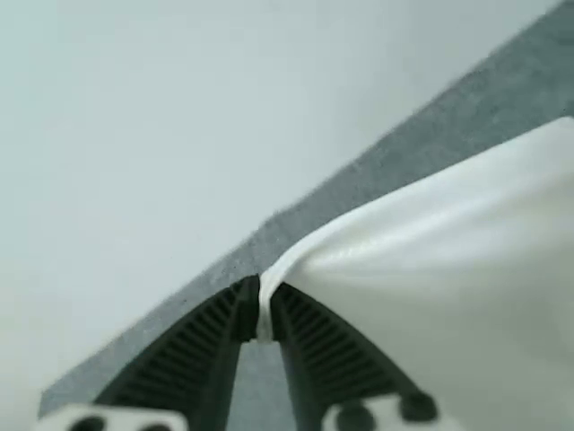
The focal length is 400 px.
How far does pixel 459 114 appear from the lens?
311mm

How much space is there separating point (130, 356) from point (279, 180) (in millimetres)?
248

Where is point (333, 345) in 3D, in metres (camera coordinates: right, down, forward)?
(0.012, 0.031, 0.098)

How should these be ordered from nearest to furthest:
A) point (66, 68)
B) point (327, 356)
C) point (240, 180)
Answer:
point (327, 356)
point (66, 68)
point (240, 180)

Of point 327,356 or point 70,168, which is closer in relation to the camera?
point 327,356

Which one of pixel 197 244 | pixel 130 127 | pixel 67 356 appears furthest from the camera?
pixel 67 356

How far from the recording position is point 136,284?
0.416 metres

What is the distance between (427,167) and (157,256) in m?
0.260

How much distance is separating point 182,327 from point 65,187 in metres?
0.267

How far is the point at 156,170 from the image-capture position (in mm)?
328

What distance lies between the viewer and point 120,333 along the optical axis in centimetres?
45.6

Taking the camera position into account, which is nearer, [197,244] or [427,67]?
[427,67]

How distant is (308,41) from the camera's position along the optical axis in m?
0.286

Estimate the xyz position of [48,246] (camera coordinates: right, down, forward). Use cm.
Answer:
(-20.8, 2.7, 35.9)

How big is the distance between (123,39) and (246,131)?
0.347 feet

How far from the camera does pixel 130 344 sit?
1.450 feet

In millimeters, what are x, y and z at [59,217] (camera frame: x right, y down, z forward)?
(-188, 2, 340)

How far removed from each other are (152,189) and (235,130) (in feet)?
0.284

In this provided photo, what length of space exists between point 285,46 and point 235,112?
0.200 feet

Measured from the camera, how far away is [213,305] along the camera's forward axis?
115mm

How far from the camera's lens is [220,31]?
10.56 inches

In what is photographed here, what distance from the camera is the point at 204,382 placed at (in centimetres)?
8.7

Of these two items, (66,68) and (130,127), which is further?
(130,127)
